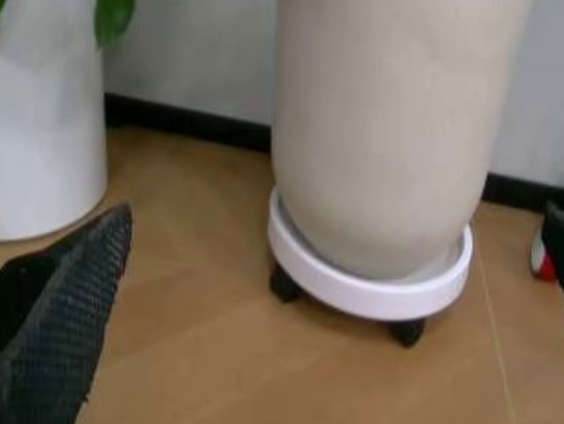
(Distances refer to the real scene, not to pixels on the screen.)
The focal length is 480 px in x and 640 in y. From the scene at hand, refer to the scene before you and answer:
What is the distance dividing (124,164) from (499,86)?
892mm

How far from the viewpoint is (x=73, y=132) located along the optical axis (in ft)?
3.13

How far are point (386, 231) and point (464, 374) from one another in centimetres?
25.9

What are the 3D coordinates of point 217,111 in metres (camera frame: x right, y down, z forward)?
(-0.176, -0.207, 1.321)

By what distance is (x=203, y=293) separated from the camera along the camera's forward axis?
0.90m

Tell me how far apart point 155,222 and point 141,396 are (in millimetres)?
379

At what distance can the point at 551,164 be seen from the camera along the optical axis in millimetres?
1192

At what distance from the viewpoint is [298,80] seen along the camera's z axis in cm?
73.4

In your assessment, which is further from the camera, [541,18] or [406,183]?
[541,18]

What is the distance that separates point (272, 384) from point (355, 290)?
0.579 ft

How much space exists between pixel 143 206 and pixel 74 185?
15.8cm

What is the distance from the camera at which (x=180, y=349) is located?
80.4cm

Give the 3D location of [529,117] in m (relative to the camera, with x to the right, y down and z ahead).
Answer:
(0.612, -0.175, 1.166)

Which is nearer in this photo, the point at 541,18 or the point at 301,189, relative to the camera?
the point at 301,189

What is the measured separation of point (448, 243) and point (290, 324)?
0.30 metres

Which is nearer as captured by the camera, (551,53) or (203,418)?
(203,418)

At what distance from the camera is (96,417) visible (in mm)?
697

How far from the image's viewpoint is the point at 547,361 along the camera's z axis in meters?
0.86

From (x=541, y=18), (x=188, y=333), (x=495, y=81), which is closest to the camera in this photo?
(x=495, y=81)

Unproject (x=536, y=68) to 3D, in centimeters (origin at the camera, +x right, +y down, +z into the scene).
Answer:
(60.9, -25.6, 112.6)

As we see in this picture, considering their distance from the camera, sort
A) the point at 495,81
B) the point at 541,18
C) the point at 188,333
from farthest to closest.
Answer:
the point at 541,18, the point at 188,333, the point at 495,81

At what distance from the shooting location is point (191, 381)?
0.76 metres

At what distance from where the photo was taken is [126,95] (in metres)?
1.36
